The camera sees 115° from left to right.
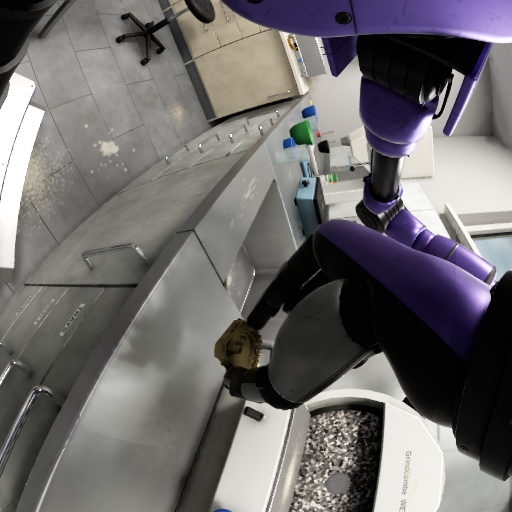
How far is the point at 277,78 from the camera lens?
1661mm

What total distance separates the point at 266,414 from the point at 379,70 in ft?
1.540

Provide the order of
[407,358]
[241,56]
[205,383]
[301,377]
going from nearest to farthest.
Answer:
[407,358] → [301,377] → [205,383] → [241,56]

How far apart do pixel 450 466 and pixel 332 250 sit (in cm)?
75.4

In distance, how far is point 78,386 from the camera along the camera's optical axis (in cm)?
18.2

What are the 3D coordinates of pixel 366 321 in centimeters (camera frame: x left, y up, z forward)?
(-5.3, -3.2, 11.2)

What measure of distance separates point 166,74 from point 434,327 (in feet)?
7.107

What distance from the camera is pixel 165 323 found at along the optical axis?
28.4 centimetres

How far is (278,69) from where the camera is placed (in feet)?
5.277

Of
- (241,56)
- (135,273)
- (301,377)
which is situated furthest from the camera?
(241,56)

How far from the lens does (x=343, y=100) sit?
2125 millimetres

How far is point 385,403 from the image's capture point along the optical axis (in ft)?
0.989

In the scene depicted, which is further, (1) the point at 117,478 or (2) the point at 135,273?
(2) the point at 135,273

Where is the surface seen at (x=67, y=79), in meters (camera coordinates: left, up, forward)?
(0.949, 0.888, 0.812)

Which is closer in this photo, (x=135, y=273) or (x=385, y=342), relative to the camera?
(x=385, y=342)

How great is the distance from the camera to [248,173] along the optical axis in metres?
0.551

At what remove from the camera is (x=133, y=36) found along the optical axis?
1083 mm

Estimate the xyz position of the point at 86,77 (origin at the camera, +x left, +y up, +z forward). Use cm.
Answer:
(91.1, 95.9, 91.6)

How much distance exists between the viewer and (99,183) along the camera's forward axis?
1.081 m

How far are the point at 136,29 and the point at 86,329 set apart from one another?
6.684 ft

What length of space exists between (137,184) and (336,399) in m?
1.079

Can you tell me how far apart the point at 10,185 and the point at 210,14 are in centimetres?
147.5
